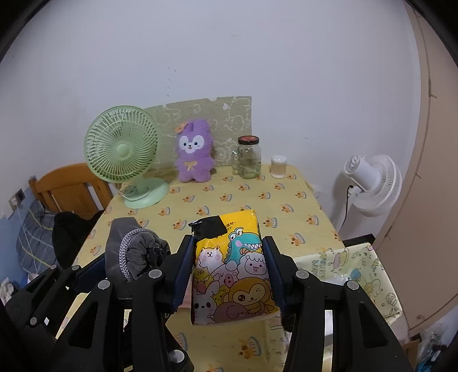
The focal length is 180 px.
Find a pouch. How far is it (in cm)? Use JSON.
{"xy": [134, 255], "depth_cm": 9.8}
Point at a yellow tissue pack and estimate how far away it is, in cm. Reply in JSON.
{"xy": [232, 272], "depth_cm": 9.2}
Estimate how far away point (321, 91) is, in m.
0.538
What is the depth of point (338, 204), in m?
0.859
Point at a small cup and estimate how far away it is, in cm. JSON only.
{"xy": [279, 166], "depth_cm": 59.6}
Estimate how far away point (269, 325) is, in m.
0.179
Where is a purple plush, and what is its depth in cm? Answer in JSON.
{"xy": [194, 154], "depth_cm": 58.2}
